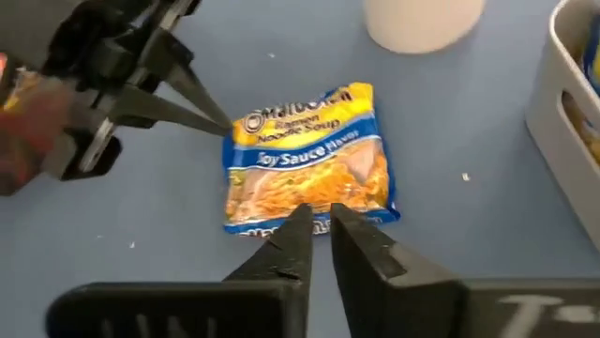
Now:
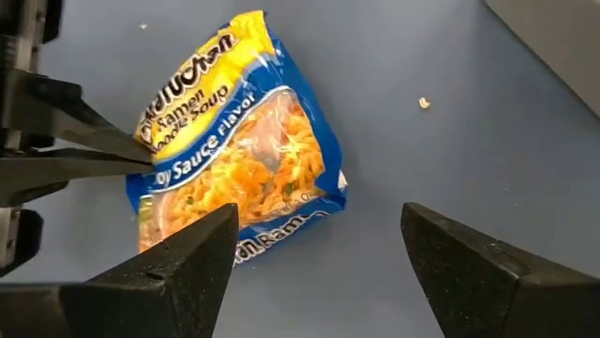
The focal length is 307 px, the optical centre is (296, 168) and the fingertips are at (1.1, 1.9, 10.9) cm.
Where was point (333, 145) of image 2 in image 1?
[393, 182]
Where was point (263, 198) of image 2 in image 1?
[349, 197]
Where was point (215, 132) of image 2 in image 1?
[323, 146]
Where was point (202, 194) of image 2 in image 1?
[302, 181]
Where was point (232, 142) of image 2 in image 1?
[335, 156]
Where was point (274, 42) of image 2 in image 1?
[374, 106]
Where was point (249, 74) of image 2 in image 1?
[358, 120]
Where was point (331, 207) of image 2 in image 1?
[389, 217]
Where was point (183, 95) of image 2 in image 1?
[303, 114]
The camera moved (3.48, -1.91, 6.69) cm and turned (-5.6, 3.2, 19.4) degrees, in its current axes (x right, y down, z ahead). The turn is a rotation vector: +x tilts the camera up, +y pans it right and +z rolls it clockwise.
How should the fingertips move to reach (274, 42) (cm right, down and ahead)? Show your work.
Match in image 1: (374, 106)
Lens distortion: small
With the camera's turn undone = (374, 106) rotated by (5.6, -3.2, -19.4) degrees = (328, 55)
Disparity in x = 328 - 274 = 54 px
Pixels from centre = 328 - 296 = 32 px
Depth = (focal length × move right - pixels from centre × move ahead) / disparity = (307 × 3.48 - 32 × 6.69) / 54 = (1068.36 - 214.08) / 54 = 854.28 / 54 = 15.8 cm
Right of the camera = (x - centre x) × depth / focal length = (274 - 296) × 15.8 / 307 = -1.1 cm
Down from the camera = (y - centre y) × depth / focal length = (42 - 168) × 15.8 / 307 = -6.5 cm
Offset = (right, down, depth) - fingertips = (-1.1, -6.5, 15.8) - (1.1, 1.9, 10.9) = (-2.2, -8.4, 4.9) cm
Would closing now pinch that exact spot? no
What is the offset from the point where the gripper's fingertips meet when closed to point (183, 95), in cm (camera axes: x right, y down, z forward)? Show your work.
Match in image 1: (303, 114)
Lens distortion: small
With the camera's turn undone = (303, 114) rotated by (5.6, -3.2, -19.4) degrees = (262, 87)
Disparity in x = 262 - 183 = 79 px
Pixels from centre = 262 - 296 = -34 px
Depth = (focal length × move right - pixels from centre × move ahead) / disparity = (307 × 3.48 - (-34) × 6.69) / 79 = (1068.36 - (-227.46)) / 79 = 1295.82 / 79 = 16.4 cm
Right of the camera = (x - centre x) × depth / focal length = (183 - 296) × 16.4 / 307 = -6.0 cm
Down from the camera = (y - centre y) × depth / focal length = (95 - 168) × 16.4 / 307 = -3.9 cm
Offset = (right, down, depth) - fingertips = (-6.0, -3.9, 16.4) - (1.1, 1.9, 10.9) = (-7.1, -5.8, 5.5) cm
Would closing now pinch that exact spot? no
